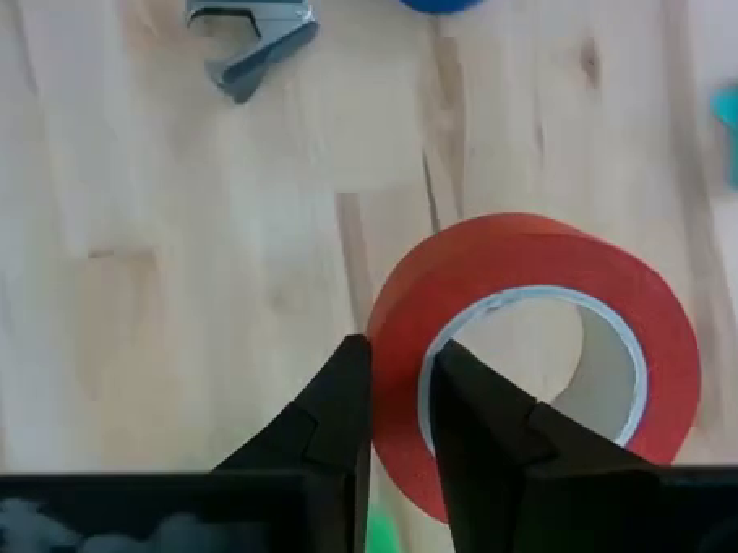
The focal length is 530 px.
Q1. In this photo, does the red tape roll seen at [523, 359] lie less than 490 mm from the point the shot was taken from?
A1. Yes

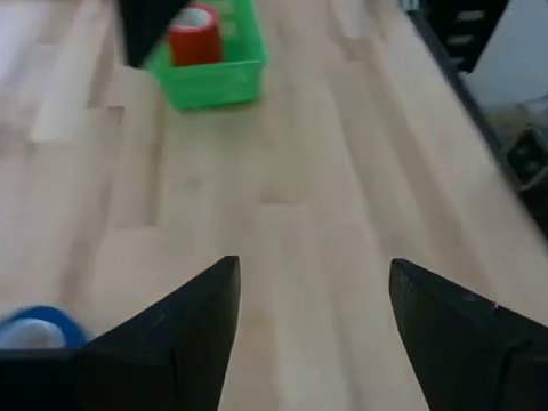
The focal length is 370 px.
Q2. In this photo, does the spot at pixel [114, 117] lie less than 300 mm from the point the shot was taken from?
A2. No

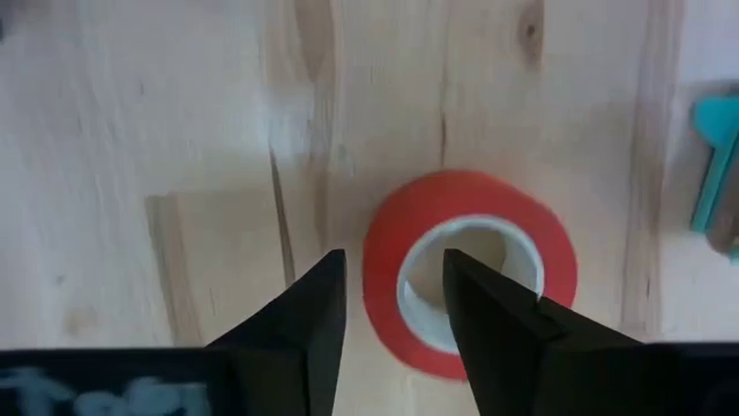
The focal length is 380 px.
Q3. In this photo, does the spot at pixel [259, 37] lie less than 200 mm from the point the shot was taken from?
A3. Yes

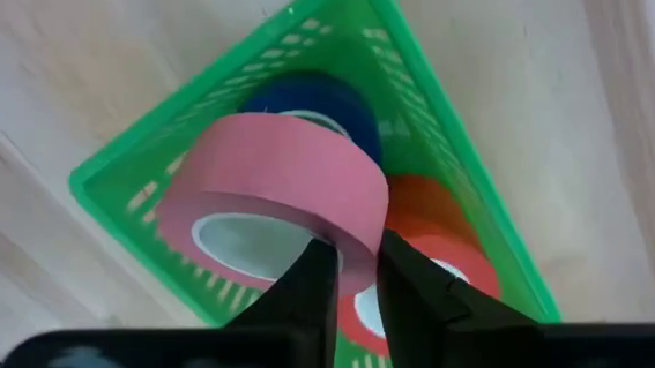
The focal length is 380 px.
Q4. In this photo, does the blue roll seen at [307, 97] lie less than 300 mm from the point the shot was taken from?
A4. Yes

